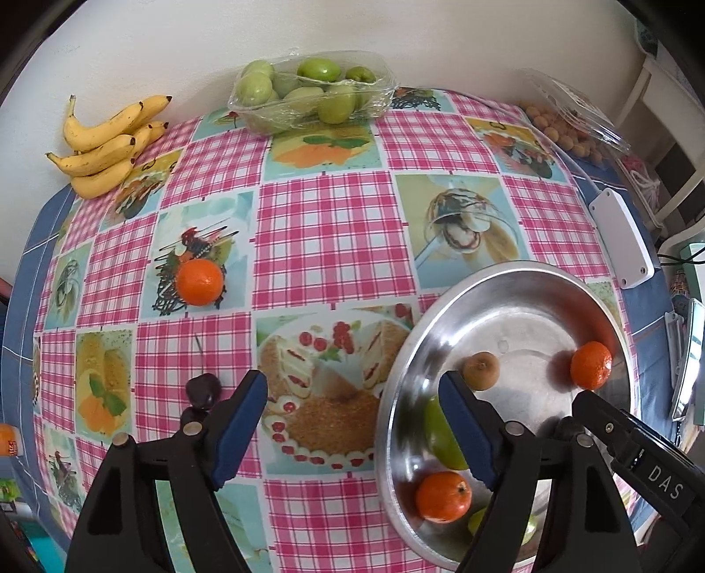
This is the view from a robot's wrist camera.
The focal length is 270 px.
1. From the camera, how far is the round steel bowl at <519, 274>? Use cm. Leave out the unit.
16.7
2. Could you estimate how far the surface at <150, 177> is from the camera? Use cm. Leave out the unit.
25.7
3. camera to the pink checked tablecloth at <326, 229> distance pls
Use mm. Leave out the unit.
216
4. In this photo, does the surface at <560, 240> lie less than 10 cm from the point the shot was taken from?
no
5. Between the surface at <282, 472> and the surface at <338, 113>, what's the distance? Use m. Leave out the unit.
0.336
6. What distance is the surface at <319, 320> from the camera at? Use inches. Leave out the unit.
7.5
